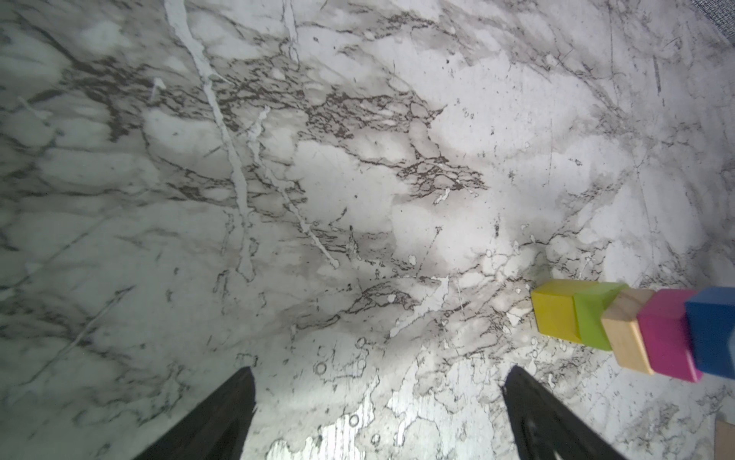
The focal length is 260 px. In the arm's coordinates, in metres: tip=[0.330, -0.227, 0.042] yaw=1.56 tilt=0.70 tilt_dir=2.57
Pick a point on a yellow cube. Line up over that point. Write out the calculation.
Yellow cube: pixel (552, 298)
Where the gripper would land: (344, 353)
Offset right in the image ≈ 0.137 m
Offset up in the image ≈ 0.020 m
Image right, in the arm's axes = (cos(yaw), sin(yaw)) = (cos(1.56), sin(1.56)) = (0.011, 1.000)
Image up, in the arm's axes = (-sin(yaw), cos(yaw)) = (-1.000, 0.011)
Move = offset right × image right + offset up × image up = 0.137 × (0.011, 1.000) + 0.020 × (-1.000, 0.011) = (-0.018, 0.137) m
Goal = tip + move = (0.330, -0.227) + (-0.018, 0.137) = (0.312, -0.090) m
Length of the move = √((-0.018)² + 0.137²) = 0.138 m
Lined up before the move (within 0.02 m)? 0.138 ≥ 0.02, so no
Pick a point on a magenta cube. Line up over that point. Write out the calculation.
Magenta cube: pixel (662, 317)
Where the gripper would land: (344, 353)
Offset right in the image ≈ 0.133 m
Offset up in the image ≈ 0.018 m
Image right, in the arm's axes = (cos(yaw), sin(yaw)) = (cos(1.56), sin(1.56)) = (0.011, 1.000)
Image up, in the arm's axes = (-sin(yaw), cos(yaw)) = (-1.000, 0.011)
Move = offset right × image right + offset up × image up = 0.133 × (0.011, 1.000) + 0.018 × (-1.000, 0.011) = (-0.017, 0.133) m
Goal = tip + move = (0.330, -0.227) + (-0.017, 0.133) = (0.313, -0.094) m
Length of the move = √((-0.017)² + 0.133²) = 0.134 m
Lined up before the move (within 0.02 m)? 0.134 ≥ 0.02, so no
